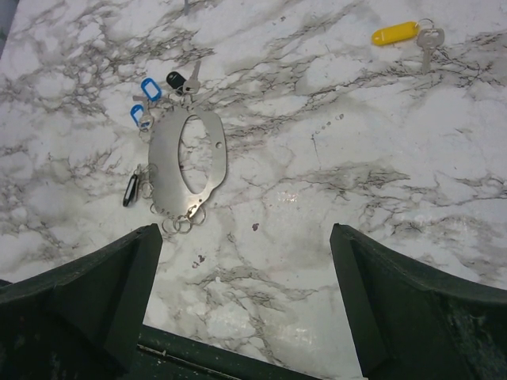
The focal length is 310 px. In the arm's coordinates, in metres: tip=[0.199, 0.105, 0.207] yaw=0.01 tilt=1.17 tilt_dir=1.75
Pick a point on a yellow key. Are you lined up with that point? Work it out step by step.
Yellow key: at (405, 31)
Spot straight below the gripper: (321, 255)
Gap right in the image ~ 0.112 m
Gap up in the image ~ 0.238 m
Image right, in the arm's axes = (cos(yaw), sin(yaw)) = (cos(0.01), sin(0.01)) = (1.000, 0.010)
Image up, in the arm's axes = (-sin(yaw), cos(yaw)) = (-0.010, 1.000)
Move = gap right * image right + gap up * image up = 0.112 * (1.000, 0.010) + 0.238 * (-0.010, 1.000) = (0.110, 0.239) m
Goal = tip + move = (0.199, 0.105) + (0.110, 0.239) = (0.309, 0.344) m
Length of the move = sqrt(0.110**2 + 0.239**2) = 0.263 m
Lined up (within 0.02 m)? 0.263 >= 0.02, so no
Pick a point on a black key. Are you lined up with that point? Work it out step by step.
Black key: at (175, 79)
Spot straight below the gripper: (321, 255)
Gap right in the image ~ -0.192 m
Gap up in the image ~ 0.260 m
Image right, in the arm's axes = (cos(yaw), sin(yaw)) = (cos(0.01), sin(0.01)) = (1.000, 0.010)
Image up, in the arm's axes = (-sin(yaw), cos(yaw)) = (-0.010, 1.000)
Move = gap right * image right + gap up * image up = -0.192 * (1.000, 0.010) + 0.260 * (-0.010, 1.000) = (-0.195, 0.258) m
Goal = tip + move = (0.199, 0.105) + (-0.195, 0.258) = (0.004, 0.363) m
Length of the move = sqrt((-0.195)**2 + 0.258**2) = 0.323 m
Lined up (within 0.02 m)? 0.323 >= 0.02, so no
